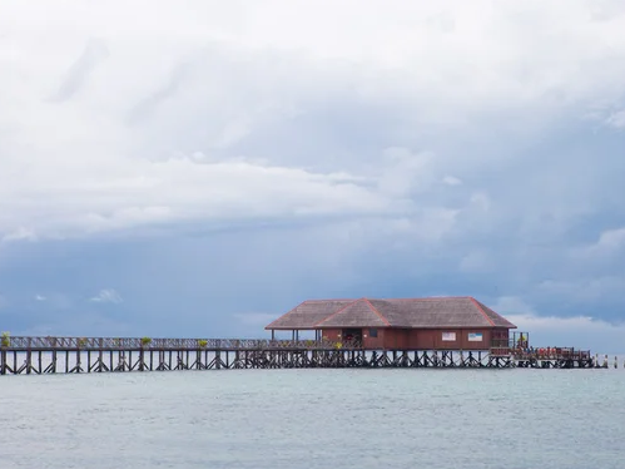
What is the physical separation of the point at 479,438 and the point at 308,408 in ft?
42.8

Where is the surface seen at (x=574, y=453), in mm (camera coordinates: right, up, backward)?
(8972, -7491, -35455)

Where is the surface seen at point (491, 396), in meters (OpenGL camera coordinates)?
(10.06, -9.11, -58.19)

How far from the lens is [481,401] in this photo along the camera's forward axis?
179 feet

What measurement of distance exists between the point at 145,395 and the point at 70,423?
47.3 ft

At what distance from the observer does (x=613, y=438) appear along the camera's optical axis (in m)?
39.6

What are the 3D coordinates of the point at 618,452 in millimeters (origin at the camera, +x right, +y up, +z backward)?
(10594, -7533, -35830)

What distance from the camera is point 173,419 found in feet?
147

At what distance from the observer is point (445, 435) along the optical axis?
39746mm

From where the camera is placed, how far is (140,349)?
7912 cm

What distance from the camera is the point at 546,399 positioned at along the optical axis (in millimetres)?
57132

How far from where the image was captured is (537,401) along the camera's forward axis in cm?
5521

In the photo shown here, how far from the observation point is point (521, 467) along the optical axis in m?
32.4

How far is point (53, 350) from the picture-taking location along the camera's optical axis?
239 ft

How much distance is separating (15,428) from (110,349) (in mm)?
35676

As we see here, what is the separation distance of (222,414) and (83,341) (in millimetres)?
30701
